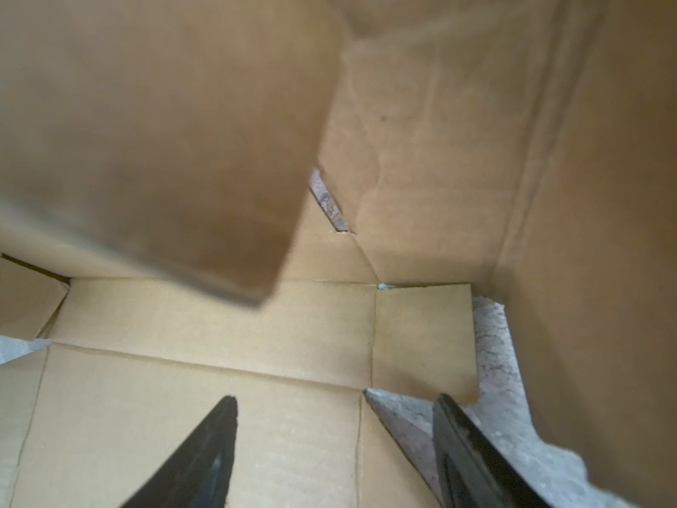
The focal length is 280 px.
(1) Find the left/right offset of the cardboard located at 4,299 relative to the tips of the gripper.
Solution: left: 23.8 centimeters
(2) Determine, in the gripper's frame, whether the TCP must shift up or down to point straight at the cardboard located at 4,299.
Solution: down
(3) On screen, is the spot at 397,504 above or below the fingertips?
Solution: below
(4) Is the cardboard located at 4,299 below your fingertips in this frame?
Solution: no
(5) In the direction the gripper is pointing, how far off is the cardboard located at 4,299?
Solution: roughly 11.1 centimeters
